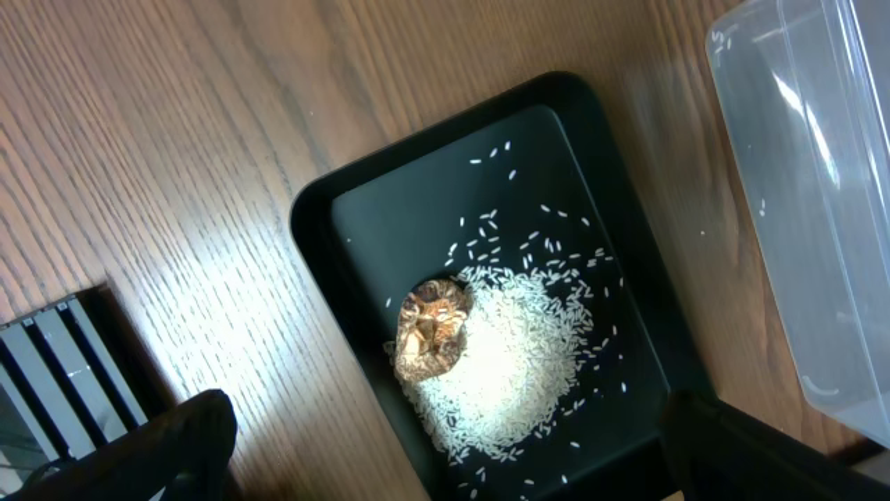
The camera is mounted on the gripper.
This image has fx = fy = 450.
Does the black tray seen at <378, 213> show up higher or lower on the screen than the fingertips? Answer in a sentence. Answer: In the picture, the black tray seen at <378, 213> appears higher than the fingertips.
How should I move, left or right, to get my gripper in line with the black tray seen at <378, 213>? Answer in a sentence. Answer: The black tray seen at <378, 213> lies to the gripper's left.
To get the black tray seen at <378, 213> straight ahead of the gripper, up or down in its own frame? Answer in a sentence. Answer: In the gripper's own frame, pointing straight at the black tray seen at <378, 213> requires the gripper to move down.
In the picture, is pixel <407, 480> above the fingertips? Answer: No.
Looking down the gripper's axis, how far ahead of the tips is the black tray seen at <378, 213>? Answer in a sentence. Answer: Along where the gripper points, the separation between its tips and the black tray seen at <378, 213> is 19.5 cm.
